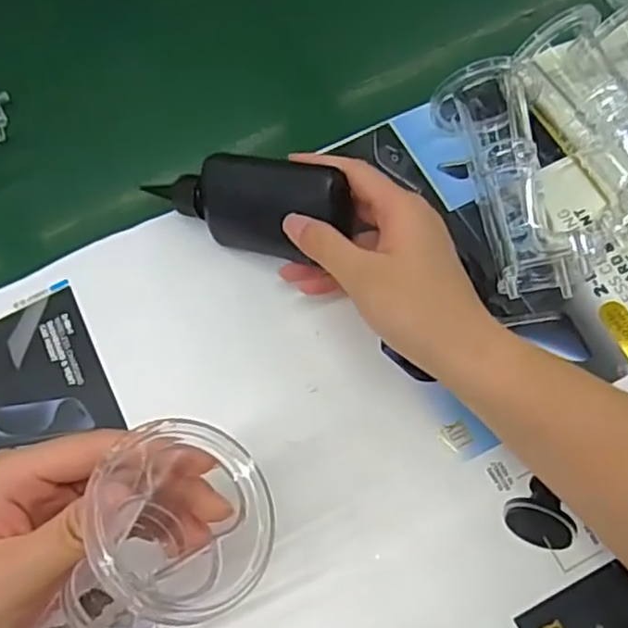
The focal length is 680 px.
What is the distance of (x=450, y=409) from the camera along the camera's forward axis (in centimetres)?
38.2

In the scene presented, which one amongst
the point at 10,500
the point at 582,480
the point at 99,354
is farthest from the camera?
the point at 99,354

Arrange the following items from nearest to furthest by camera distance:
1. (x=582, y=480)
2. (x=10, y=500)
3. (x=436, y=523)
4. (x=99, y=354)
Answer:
(x=10, y=500), (x=582, y=480), (x=436, y=523), (x=99, y=354)

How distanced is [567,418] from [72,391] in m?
0.269

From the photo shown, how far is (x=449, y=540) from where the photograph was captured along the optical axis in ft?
1.161

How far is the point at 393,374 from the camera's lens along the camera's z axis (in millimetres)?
385

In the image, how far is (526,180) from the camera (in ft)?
1.280

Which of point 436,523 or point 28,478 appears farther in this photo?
point 436,523

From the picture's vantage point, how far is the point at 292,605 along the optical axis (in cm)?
34.2

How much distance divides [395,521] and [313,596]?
56 mm

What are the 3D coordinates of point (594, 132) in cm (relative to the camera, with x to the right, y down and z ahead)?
(17.2, -11.1, 41.6)

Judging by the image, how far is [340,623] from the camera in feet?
1.111

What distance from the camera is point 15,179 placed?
51.5 centimetres

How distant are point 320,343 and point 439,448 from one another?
0.089 meters

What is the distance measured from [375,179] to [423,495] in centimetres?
16.8

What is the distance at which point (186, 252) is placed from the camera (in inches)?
16.57

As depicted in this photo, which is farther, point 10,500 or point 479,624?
point 479,624

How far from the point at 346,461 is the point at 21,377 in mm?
196

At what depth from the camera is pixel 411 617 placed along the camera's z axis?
338 mm

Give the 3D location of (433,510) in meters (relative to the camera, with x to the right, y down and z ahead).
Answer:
(0.063, 0.104, 0.358)

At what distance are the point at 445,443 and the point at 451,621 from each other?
8.9 centimetres

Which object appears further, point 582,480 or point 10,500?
point 582,480

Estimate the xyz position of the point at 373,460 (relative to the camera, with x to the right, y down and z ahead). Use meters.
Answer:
(0.032, 0.079, 0.368)
